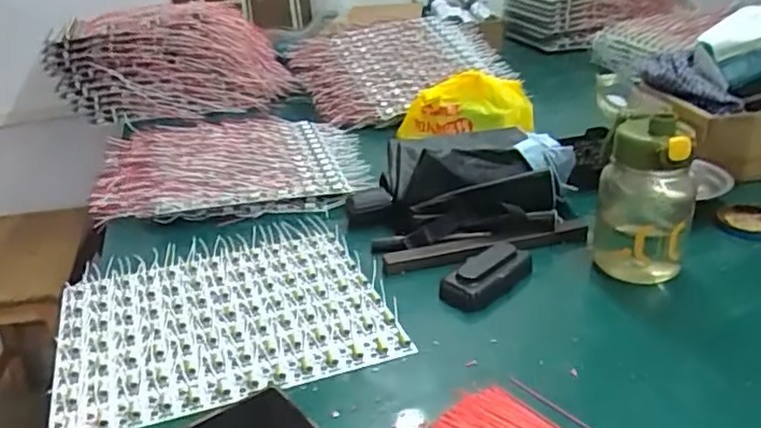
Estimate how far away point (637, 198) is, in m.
0.572
